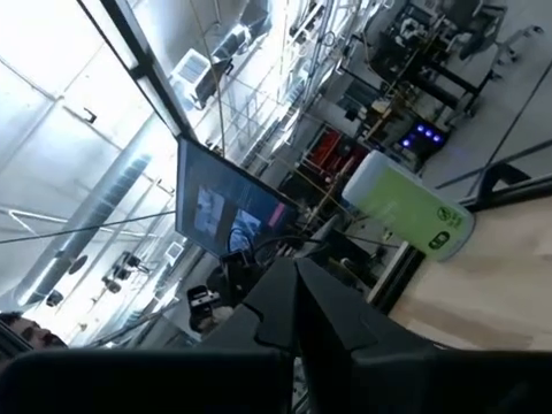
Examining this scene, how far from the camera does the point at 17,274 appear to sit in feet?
12.237

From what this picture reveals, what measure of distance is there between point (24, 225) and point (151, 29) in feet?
7.133

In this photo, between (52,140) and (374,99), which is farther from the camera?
(374,99)

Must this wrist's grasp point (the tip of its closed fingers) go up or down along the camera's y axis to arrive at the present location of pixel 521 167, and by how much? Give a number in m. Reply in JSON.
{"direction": "up", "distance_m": 0.303}

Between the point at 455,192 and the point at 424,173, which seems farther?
the point at 424,173

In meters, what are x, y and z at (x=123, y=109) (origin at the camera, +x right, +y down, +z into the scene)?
(-1.531, -0.974, 3.673)

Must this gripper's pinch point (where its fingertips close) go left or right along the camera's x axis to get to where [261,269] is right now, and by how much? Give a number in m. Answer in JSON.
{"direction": "left", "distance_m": 0.031}

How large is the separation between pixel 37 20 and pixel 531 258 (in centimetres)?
298.6

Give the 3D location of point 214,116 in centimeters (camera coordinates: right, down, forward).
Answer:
(-80.5, -117.2, 482.8)

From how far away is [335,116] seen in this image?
5.386m

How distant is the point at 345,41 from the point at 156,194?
11.275 ft

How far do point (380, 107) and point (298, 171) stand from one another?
1.384 metres

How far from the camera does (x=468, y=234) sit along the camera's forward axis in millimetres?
644

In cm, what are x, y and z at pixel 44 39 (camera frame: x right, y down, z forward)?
(-161.3, -116.4, 251.0)

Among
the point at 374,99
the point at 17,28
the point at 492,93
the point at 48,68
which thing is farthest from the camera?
the point at 374,99

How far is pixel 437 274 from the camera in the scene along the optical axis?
2.188 ft

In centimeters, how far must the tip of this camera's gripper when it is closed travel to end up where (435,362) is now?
7.3

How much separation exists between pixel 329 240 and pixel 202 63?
336.7 centimetres

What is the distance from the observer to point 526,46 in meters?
4.516

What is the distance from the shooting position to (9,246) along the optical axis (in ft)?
11.169

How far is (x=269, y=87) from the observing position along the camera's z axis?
5.397m

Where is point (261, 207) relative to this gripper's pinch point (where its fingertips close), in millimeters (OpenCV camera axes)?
(-53, -17, 1085)

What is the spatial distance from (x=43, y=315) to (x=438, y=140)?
519.1cm

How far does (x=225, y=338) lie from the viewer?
0.200 ft

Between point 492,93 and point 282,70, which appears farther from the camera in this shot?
point 282,70

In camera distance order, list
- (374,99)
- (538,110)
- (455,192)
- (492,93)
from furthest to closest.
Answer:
1. (374,99)
2. (492,93)
3. (455,192)
4. (538,110)

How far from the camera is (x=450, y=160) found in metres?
4.347
